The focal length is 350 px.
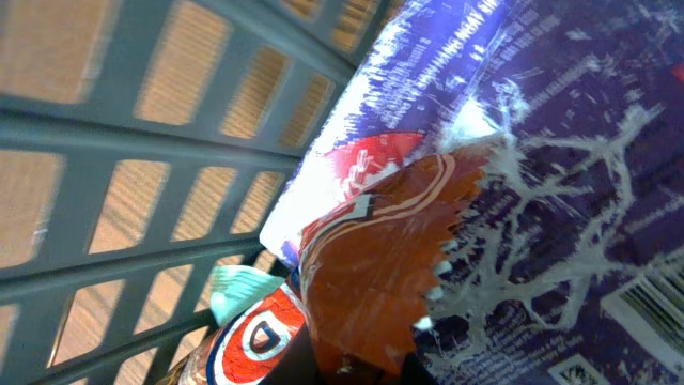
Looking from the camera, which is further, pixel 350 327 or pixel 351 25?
pixel 351 25

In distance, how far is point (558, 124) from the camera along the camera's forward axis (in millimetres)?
81

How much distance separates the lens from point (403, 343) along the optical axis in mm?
63

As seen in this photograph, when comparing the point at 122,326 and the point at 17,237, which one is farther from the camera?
the point at 122,326

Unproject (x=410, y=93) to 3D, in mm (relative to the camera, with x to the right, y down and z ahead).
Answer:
(18, -27, 94)

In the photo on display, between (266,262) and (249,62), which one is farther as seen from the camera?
(266,262)

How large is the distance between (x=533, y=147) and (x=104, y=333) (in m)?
0.125

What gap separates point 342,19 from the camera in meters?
0.098

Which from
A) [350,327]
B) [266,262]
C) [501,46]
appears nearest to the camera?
[350,327]

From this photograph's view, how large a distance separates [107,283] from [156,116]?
0.048 m

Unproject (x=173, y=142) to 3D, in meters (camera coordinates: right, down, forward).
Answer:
(-0.039, -0.011, 0.078)

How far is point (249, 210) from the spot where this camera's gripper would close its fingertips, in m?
0.047

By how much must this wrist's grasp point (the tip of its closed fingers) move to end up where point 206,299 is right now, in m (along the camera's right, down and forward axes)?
(-0.050, 0.006, 0.034)

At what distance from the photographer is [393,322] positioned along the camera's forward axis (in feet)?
0.214

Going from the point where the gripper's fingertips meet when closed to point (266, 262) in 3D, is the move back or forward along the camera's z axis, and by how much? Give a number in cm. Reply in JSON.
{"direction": "forward", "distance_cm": 4.6}

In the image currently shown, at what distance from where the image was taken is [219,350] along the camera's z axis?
10.9 centimetres

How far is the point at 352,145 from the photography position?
10.0cm

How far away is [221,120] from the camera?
8.6cm

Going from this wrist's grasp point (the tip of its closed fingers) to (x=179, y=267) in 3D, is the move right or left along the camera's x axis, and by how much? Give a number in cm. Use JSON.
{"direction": "left", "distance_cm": 5.0}

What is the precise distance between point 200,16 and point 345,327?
0.066 metres

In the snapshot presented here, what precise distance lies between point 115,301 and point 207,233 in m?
0.029

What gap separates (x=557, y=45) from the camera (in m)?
0.081

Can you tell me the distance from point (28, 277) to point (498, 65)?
0.380ft

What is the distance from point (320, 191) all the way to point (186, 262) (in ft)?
0.155

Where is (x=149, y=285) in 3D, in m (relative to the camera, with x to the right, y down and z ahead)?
(-0.057, 0.027, 0.100)

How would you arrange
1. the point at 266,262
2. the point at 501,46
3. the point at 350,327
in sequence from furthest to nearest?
the point at 266,262 → the point at 501,46 → the point at 350,327

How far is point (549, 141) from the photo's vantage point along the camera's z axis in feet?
0.268
